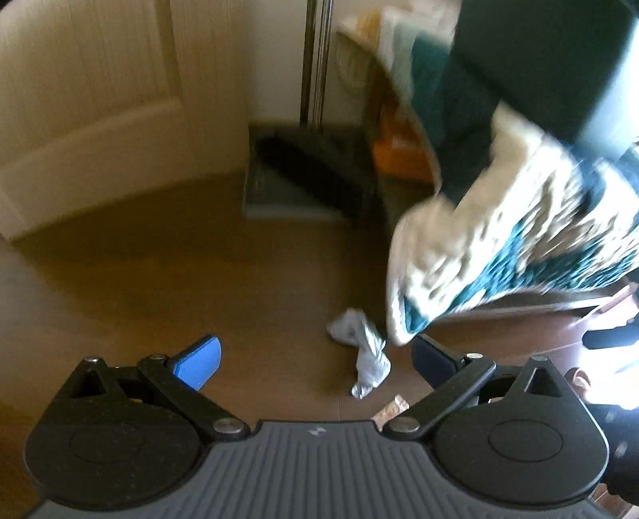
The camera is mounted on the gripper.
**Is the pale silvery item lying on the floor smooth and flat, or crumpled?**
It is crumpled.

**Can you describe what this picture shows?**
A black gripper with blue on one fingertip points at a crumpled silvery item on a brown floor, with a pale wooden panel to the left and a teal, cream and dark blue textile hanging on the right.

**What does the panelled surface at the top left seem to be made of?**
It seems to be made of light-coloured wood.

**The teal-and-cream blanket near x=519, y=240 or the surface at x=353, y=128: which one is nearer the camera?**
teal-and-cream blanket near x=519, y=240

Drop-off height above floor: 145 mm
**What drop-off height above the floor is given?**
The drop-off height given is 145 mm.

